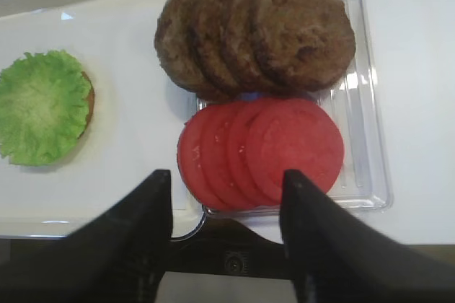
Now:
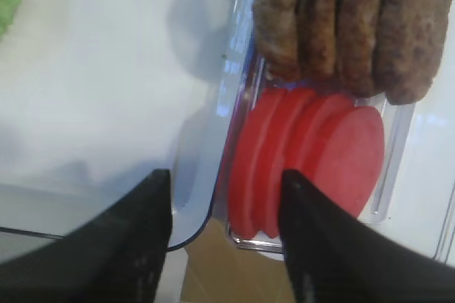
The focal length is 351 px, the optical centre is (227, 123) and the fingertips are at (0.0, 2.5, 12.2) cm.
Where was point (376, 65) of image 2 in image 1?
[261, 68]
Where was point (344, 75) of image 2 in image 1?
[244, 83]
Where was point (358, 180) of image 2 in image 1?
[314, 158]
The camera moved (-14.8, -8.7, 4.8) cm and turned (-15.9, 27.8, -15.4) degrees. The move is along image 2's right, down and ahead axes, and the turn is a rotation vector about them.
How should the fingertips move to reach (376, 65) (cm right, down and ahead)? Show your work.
Match in image 1: (261, 68)
Lens distortion: small
With the camera's turn undone = (261, 68) rotated by (15.9, -27.8, 15.4) degrees = (111, -60)
Shift in x = 111 - 376 = -265 px
Pixels from centre = 111 - 227 = -116 px
Depth = (focal length · move right - pixels from centre · move ahead) / shift = (351 · (-14.8) - (-116) · 4.8) / (-265) = (-5194.8 - (-556.8)) / (-265) = -4638 / (-265) = 17.5 cm
Right of the camera = (x - centre x) · depth / focal length = (376 - 227) · 17.5 / 351 = 7.4 cm
Down from the camera = (y - centre y) · depth / focal length = (65 - 123) · 17.5 / 351 = -2.9 cm
From the fingertips = (right, down, depth) - fingertips = (7.4, -2.9, 17.5) - (0.0, 2.5, 12.2) = (7.4, -5.4, 5.3) cm
Between the fingers? no
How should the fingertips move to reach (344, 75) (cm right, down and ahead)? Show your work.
Match in image 1: (244, 83)
Lens distortion: small
With the camera's turn undone = (244, 83) rotated by (15.9, -27.8, 15.4) degrees = (86, -50)
Shift in x = 86 - 344 = -258 px
Pixels from centre = 86 - 227 = -141 px
Depth = (focal length · move right - pixels from centre · move ahead) / shift = (351 · (-14.8) - (-141) · 4.8) / (-258) = (-5194.8 - (-676.8)) / (-258) = -4518 / (-258) = 17.5 cm
Right of the camera = (x - centre x) · depth / focal length = (344 - 227) · 17.5 / 351 = 5.8 cm
Down from the camera = (y - centre y) · depth / focal length = (75 - 123) · 17.5 / 351 = -2.4 cm
From the fingertips = (right, down, depth) - fingertips = (5.8, -2.4, 17.5) - (0.0, 2.5, 12.2) = (5.8, -4.9, 5.3) cm
Between the fingers? no
